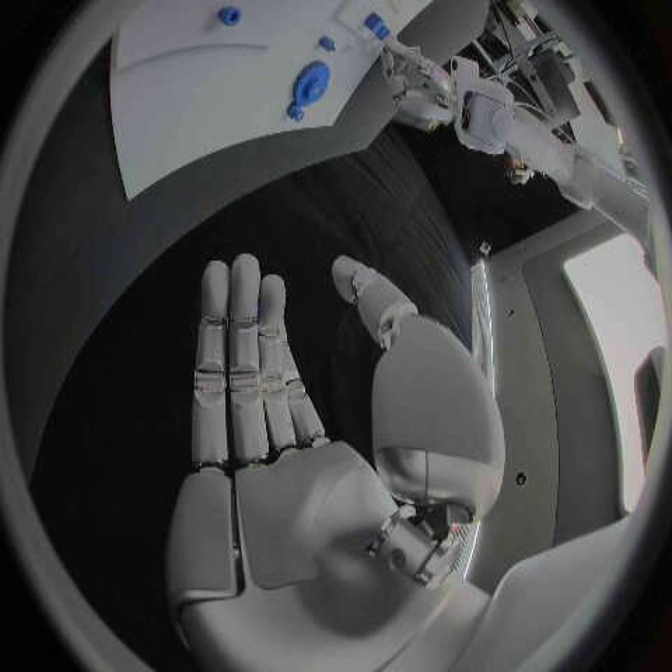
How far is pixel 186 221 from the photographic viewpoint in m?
0.213

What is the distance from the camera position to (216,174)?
19.7 centimetres

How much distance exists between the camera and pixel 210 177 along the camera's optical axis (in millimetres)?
191

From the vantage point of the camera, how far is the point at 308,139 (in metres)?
0.312

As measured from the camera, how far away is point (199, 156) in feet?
0.487

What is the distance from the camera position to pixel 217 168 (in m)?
0.191

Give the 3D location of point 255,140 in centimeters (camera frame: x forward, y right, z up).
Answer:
(20.6, -11.0, 22.8)

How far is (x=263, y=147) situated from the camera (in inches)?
9.25

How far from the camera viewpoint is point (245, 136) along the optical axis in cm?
18.3

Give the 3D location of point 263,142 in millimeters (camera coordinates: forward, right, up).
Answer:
(223, -104, 241)

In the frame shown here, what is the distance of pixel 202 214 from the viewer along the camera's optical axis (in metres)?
0.236
